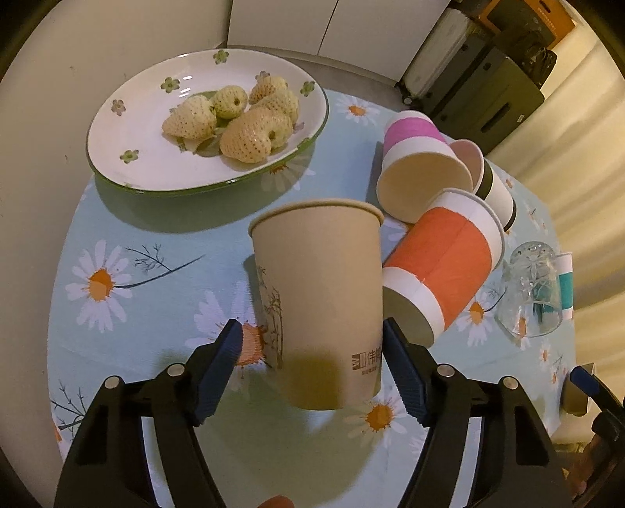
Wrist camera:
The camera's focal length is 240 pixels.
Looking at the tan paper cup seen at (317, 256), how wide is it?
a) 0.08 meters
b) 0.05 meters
b) 0.05 meters
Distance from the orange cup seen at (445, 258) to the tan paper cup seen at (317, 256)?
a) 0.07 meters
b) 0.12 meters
a) 0.07 meters
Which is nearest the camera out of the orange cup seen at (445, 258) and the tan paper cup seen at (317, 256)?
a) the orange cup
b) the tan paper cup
b) the tan paper cup
